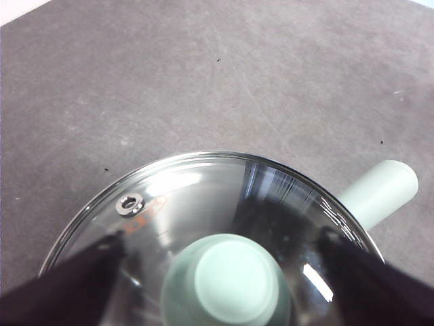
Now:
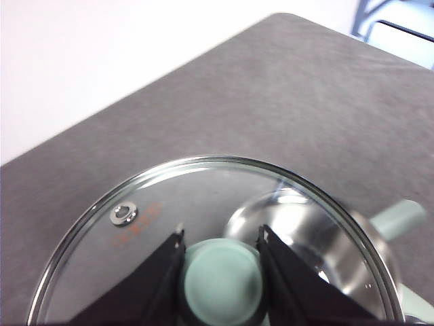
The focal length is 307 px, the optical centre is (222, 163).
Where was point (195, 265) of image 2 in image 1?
moved
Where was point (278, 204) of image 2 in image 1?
moved
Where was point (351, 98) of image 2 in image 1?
[293, 27]
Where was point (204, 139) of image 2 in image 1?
[92, 96]
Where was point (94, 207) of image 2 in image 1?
moved
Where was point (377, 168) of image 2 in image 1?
[329, 115]
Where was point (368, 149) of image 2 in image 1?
[317, 91]
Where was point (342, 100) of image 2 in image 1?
[281, 31]
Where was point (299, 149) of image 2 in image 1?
[228, 99]
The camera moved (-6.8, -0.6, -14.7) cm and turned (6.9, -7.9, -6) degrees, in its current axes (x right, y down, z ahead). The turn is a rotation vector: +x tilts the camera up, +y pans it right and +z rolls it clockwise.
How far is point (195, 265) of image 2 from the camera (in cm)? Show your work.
Match in image 1: it moved, so can't triangulate
Depth ≈ 9.8 cm
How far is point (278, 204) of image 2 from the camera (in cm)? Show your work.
Match in image 1: it moved, so can't triangulate
Depth ≈ 15.5 cm
